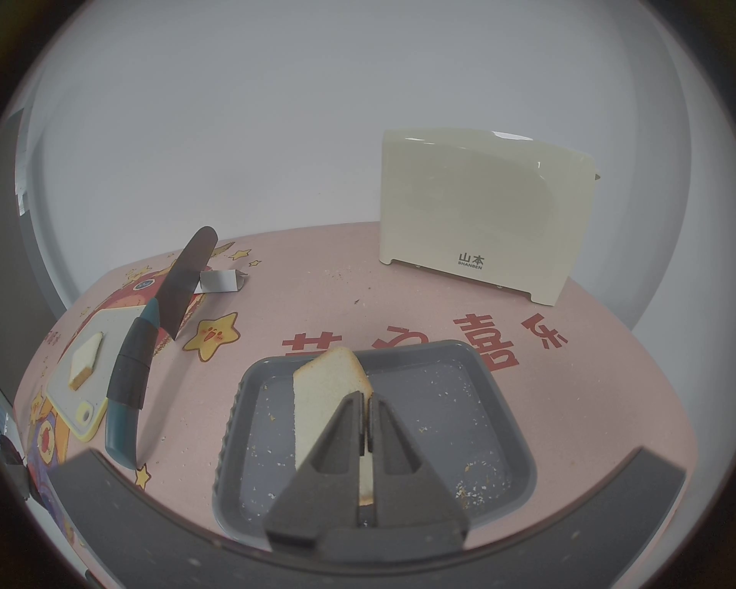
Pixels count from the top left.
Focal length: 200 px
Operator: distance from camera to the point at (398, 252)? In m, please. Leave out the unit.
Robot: 0.240
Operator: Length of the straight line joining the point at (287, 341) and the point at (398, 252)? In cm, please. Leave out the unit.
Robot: 16.1
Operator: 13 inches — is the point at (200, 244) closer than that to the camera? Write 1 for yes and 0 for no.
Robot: 1
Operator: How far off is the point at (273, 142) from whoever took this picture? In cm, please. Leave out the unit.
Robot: 30.7
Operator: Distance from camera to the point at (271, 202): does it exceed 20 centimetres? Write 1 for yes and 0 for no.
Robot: 1
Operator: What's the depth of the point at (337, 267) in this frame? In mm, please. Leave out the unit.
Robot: 258
